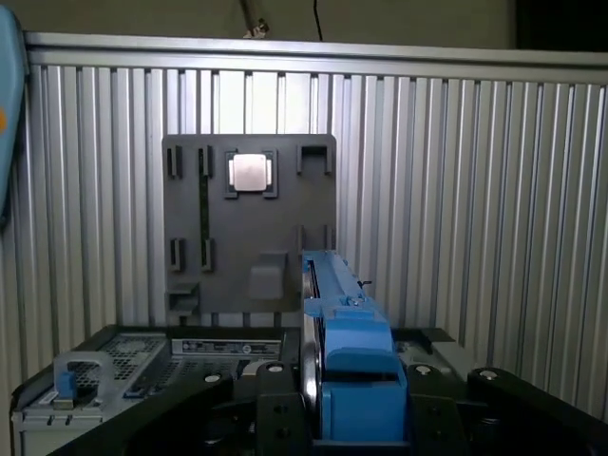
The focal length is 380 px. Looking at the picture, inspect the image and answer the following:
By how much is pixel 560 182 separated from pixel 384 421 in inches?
19.08

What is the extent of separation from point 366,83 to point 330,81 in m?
0.043

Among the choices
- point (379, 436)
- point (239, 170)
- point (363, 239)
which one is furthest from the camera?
point (363, 239)

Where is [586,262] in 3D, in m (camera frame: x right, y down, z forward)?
(0.363, 0.039, 0.478)

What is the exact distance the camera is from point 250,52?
440 millimetres

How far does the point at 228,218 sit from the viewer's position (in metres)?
0.449

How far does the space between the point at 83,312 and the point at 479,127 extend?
1.770 feet

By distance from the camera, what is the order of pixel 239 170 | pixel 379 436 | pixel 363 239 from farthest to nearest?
1. pixel 363 239
2. pixel 239 170
3. pixel 379 436

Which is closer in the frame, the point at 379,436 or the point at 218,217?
the point at 379,436

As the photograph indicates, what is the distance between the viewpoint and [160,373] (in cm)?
39.9

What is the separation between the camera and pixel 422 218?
46.7cm

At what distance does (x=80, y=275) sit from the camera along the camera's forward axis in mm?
460

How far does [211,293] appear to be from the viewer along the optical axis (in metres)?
0.461

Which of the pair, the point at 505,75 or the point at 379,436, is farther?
the point at 505,75

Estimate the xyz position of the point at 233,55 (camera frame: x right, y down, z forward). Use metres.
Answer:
(-0.085, -0.210, 0.442)

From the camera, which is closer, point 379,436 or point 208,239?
point 379,436

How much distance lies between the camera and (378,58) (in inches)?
17.70

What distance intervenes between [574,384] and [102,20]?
1447 mm

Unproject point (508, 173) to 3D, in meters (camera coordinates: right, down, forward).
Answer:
(0.252, -0.073, 0.461)

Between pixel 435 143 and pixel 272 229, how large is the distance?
22.4 cm

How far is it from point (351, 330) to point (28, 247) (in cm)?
49.4

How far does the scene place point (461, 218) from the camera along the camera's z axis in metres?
0.464

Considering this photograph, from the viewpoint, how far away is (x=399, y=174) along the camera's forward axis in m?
0.457
